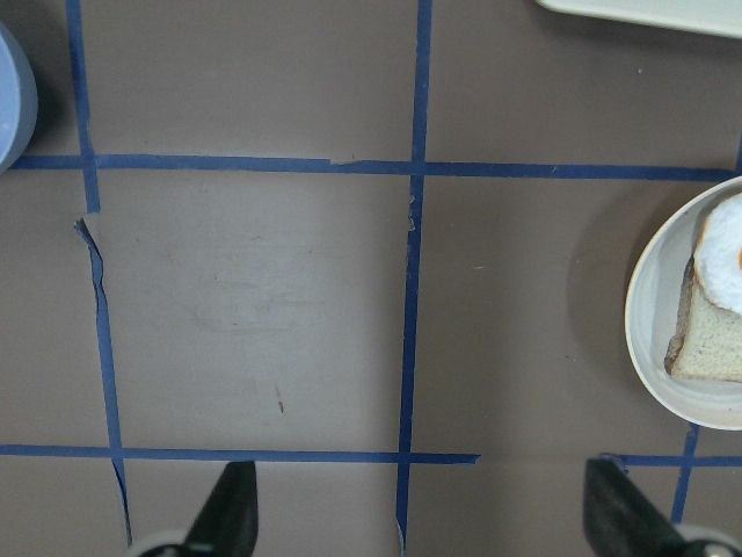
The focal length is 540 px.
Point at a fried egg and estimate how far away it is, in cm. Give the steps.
Location: (717, 255)
Edge pixels: (718, 205), (718, 305)
Size in pixels = 305 - 205 = 100 px
True size ~ 7.3 cm
Distance = focal length * true size / size in pixels = 540 * 7.3 / 100 = 39.4 cm
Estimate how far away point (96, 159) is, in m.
0.39
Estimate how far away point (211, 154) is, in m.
0.39
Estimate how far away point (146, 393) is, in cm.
43.6
